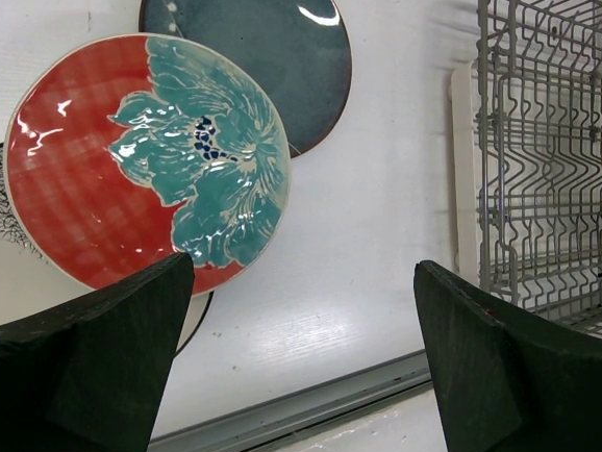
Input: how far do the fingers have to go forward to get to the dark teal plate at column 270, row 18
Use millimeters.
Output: Approximately 335 millimeters.
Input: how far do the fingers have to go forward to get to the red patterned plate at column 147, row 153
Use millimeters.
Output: Approximately 173 millimeters.
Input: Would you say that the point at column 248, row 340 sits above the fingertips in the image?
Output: No.
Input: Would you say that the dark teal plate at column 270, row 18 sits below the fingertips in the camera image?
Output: No.
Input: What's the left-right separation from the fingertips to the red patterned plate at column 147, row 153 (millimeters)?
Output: Looks like 136 millimeters left.
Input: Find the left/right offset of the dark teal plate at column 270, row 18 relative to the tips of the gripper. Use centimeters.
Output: Should be 4.5 centimeters left.
